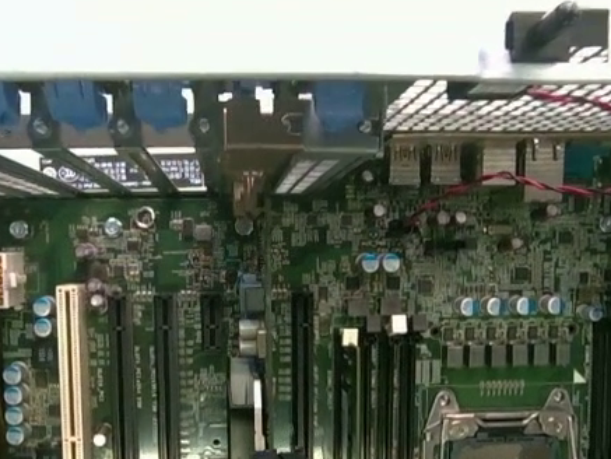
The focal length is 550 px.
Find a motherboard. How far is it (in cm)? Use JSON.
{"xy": [404, 346], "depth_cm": 25.2}
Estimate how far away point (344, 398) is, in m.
0.25
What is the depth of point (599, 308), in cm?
25.2
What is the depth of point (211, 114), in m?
0.14
